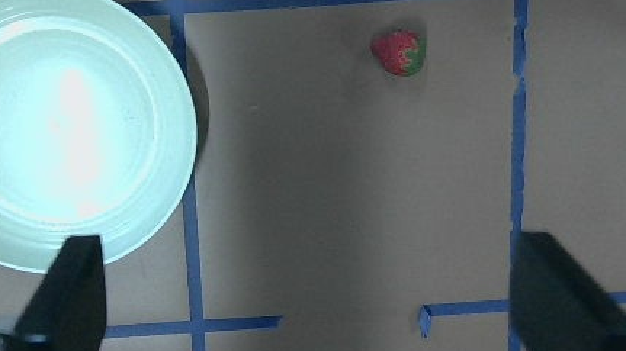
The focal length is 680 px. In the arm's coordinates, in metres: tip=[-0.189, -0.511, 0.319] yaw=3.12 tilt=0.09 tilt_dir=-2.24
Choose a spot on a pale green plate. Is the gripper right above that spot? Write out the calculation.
Pale green plate: at (47, 128)
Where the gripper would land: (260, 83)
Offset right in the picture: about -0.146 m
Offset up in the picture: about -0.027 m
Picture right, in the arm's axes = (cos(yaw), sin(yaw)) = (cos(3.12), sin(3.12)) = (-1.000, 0.022)
Picture up, in the arm's axes = (-sin(yaw), cos(yaw)) = (-0.022, -1.000)
Move = offset right * picture right + offset up * picture up = -0.146 * (-1.000, 0.022) + (-0.027) * (-0.022, -1.000) = (0.147, 0.024) m
New position = tip + move = (-0.189, -0.511) + (0.147, 0.024) = (-0.042, -0.487) m
Length of the move = sqrt(0.147^2 + 0.024^2) = 0.149 m
Lined up (within 0.02 m)? 0.149 >= 0.02, so no
